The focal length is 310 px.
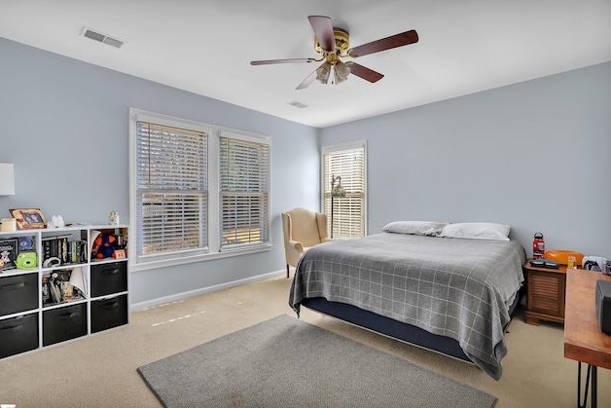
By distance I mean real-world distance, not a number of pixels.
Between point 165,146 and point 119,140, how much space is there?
1.63 ft

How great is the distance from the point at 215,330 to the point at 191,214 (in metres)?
1.61

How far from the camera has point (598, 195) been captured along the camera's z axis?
3.17 m

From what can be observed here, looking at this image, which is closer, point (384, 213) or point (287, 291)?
point (287, 291)

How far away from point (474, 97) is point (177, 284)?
4482 mm

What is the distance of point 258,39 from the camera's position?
2664 millimetres

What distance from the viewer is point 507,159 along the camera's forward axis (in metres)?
3.77

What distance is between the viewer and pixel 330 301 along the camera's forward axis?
9.40 feet

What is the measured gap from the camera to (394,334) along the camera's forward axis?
8.23 feet

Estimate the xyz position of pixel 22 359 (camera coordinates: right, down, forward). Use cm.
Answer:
(-221, 122, 244)

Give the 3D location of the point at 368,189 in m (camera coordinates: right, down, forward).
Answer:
(1.05, -0.24, 5.14)

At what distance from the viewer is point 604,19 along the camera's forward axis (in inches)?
93.6

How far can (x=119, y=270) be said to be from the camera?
307 cm

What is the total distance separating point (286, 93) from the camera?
158 inches

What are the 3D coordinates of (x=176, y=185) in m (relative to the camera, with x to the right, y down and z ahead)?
(-1.59, -0.23, 3.83)

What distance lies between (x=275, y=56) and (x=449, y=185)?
112 inches

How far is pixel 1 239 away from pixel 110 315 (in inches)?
43.4

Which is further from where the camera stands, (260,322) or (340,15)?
(260,322)

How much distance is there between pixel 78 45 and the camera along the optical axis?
9.18ft

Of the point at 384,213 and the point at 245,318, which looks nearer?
the point at 245,318

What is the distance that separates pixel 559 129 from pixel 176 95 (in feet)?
14.6

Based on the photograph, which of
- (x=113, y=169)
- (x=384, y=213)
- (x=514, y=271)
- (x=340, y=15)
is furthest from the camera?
(x=384, y=213)

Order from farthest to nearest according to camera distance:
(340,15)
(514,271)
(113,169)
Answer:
(113,169), (514,271), (340,15)
